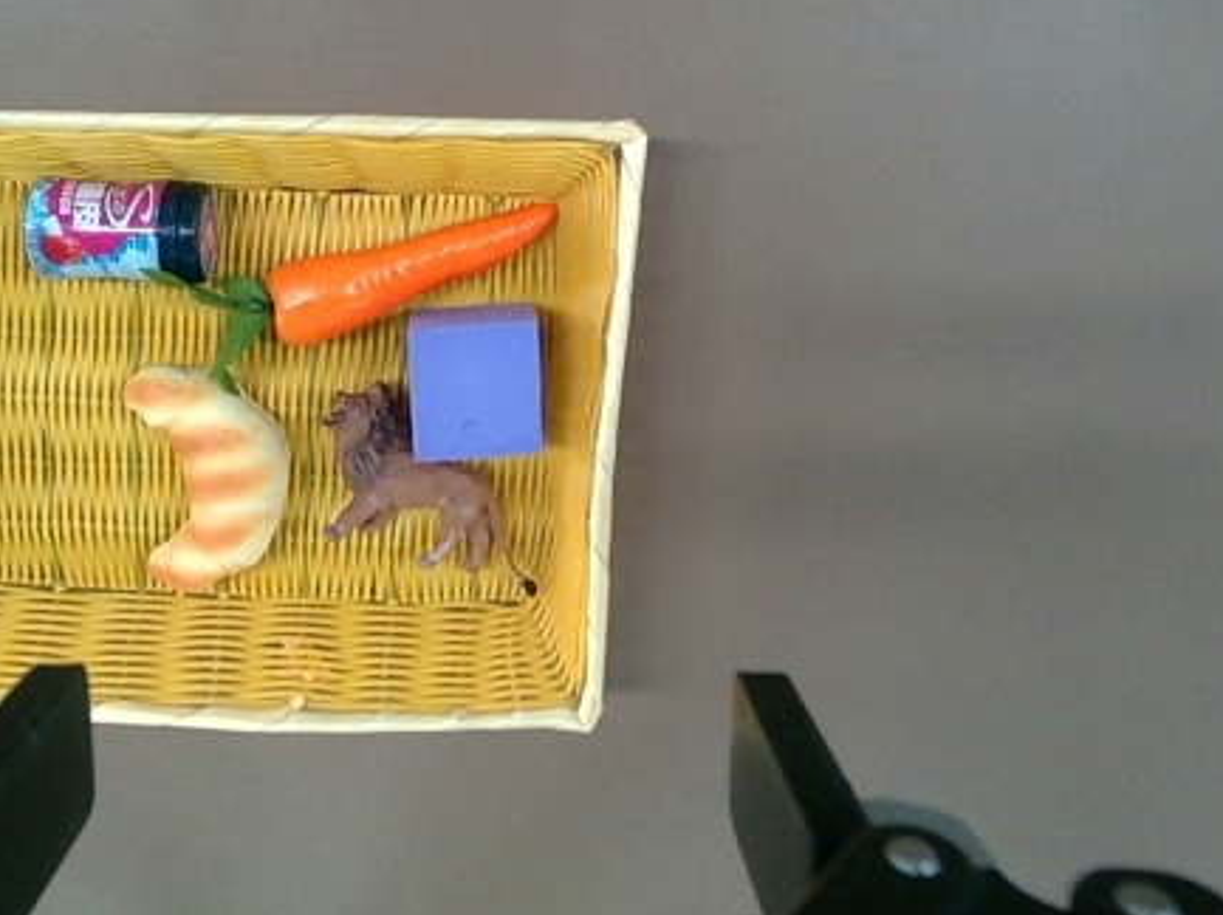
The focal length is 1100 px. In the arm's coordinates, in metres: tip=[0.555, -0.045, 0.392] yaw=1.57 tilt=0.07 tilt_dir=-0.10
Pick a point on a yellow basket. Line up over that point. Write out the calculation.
Yellow basket: at (193, 131)
Going straight down, the gripper lands at: (470, 279)
Offset right in the image ≈ -0.118 m
Offset up in the image ≈ 0.074 m
Image right, in the arm's axes = (cos(yaw), sin(yaw)) = (cos(1.57), sin(1.57)) = (0.001, 1.000)
Image up, in the arm's axes = (-sin(yaw), cos(yaw)) = (-1.000, 0.001)
Move = offset right × image right + offset up × image up = -0.118 × (0.001, 1.000) + 0.074 × (-1.000, 0.001) = (-0.074, -0.118) m
Target = tip + move = (0.555, -0.045) + (-0.074, -0.118) = (0.481, -0.163) m
Length of the move = √((-0.074)² + (-0.118)²) = 0.139 m
Lined up before moving (within 0.02 m)? 0.139 ≥ 0.02, so no
